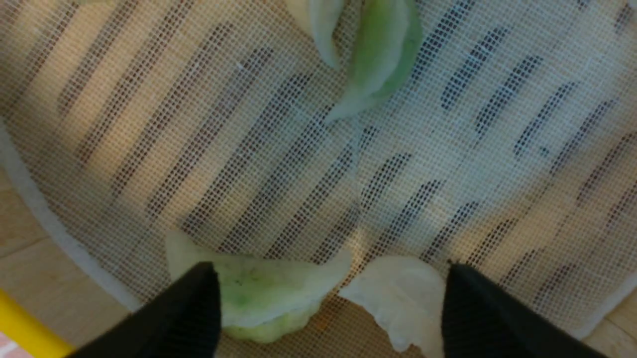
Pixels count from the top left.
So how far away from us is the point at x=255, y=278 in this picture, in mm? 142
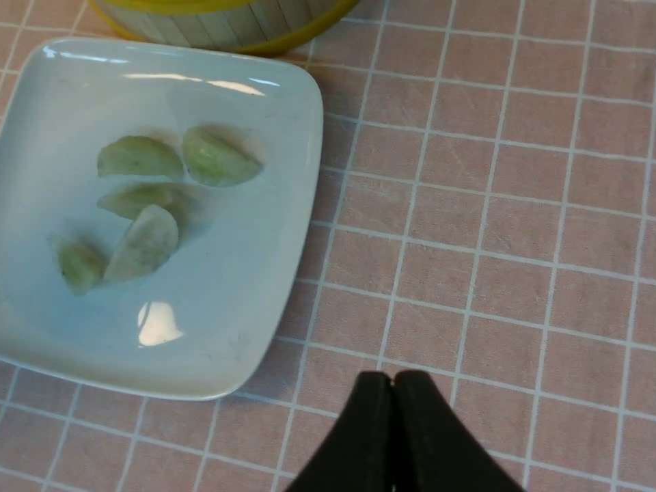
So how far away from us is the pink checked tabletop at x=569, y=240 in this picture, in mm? 377
